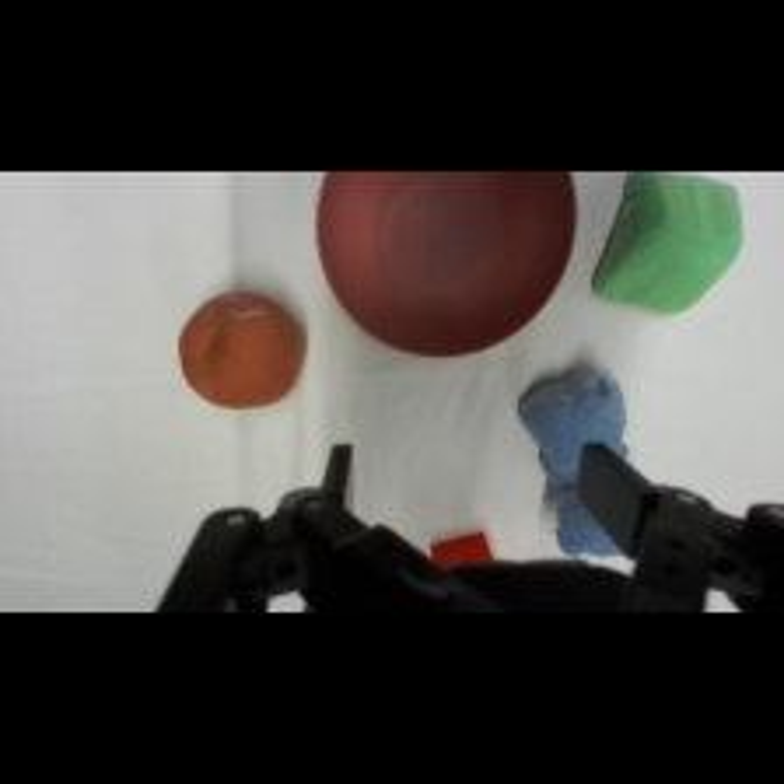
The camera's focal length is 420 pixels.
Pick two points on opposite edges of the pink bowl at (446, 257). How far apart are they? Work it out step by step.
Physical size ≈ 17.0 cm
Opposite edges: (323, 264), (565, 264)
Size in the image = 565 − 323 = 242 px
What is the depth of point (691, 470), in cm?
39.8
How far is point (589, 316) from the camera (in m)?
0.359
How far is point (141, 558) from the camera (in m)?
0.434
